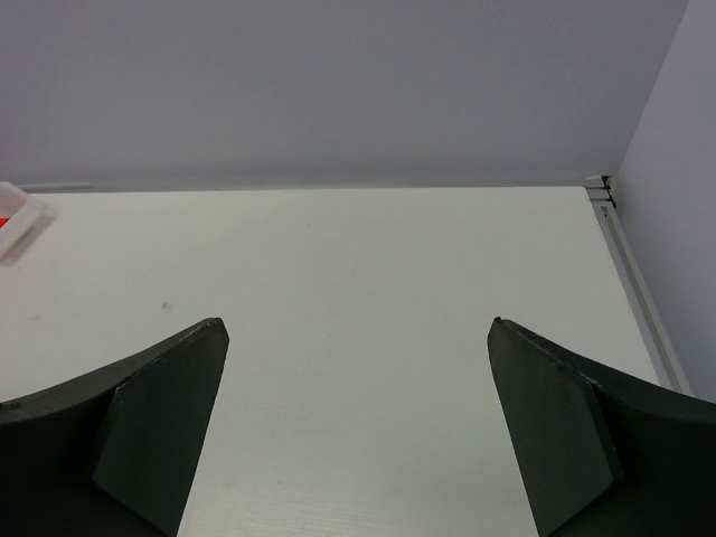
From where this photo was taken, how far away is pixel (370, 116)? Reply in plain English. 27 inches, roughly.
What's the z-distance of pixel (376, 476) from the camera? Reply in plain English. Approximately 17 inches.
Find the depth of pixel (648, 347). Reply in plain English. The depth is 20 inches.
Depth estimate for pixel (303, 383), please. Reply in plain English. That's 20 inches.
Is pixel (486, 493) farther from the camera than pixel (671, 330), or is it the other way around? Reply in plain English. I think pixel (671, 330).
